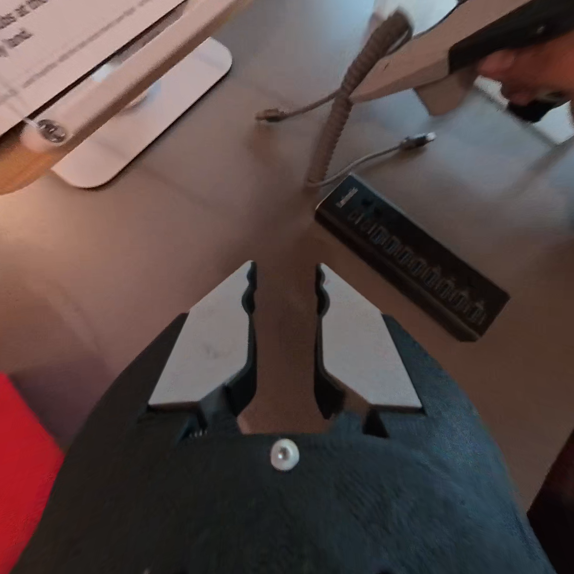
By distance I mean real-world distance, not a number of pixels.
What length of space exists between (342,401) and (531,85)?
0.24 m

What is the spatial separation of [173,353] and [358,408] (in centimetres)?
5.8

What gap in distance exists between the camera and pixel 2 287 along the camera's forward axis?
21.4 cm

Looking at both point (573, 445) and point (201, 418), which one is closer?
point (201, 418)

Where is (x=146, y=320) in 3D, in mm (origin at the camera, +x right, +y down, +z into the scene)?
(-122, 29, 209)

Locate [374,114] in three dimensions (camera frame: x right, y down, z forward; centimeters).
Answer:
(9.5, -18.7, 26.0)

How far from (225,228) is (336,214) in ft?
0.34

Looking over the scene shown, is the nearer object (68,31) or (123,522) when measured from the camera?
(123,522)

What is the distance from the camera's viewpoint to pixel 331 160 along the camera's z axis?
0.811ft

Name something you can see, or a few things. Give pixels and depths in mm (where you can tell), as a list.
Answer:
- long black USB hub [413,257]: 199 mm
- grey coiled cable [344,93]

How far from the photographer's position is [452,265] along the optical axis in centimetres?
19.7

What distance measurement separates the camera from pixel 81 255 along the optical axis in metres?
0.22

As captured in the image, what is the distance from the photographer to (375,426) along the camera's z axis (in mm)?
64

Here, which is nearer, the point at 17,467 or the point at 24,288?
the point at 17,467

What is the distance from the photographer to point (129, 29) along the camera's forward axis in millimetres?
155

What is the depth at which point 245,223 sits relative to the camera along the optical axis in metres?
0.23

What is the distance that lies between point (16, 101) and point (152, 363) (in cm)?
18.2

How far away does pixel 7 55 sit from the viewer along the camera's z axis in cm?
13.0
